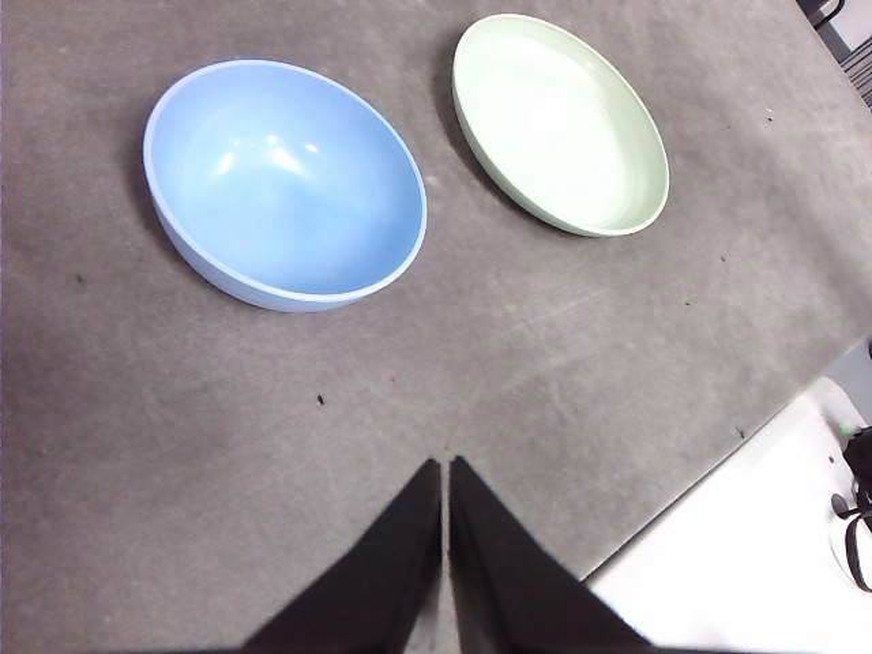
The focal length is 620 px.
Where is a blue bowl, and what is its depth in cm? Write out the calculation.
Position in the image: (286, 187)
Edges: (244, 60), (326, 308)
Span in pixels = √((326 − 244)² + (308 − 60)²) = 261 px
Physical span ≈ 13.3 cm
Distance from the camera = focal length × physical span ÷ span in pixels = 620 × 13.3 ÷ 261 = 31.6 cm
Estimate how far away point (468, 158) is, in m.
0.443
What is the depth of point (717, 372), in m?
0.482
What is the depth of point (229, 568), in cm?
26.9
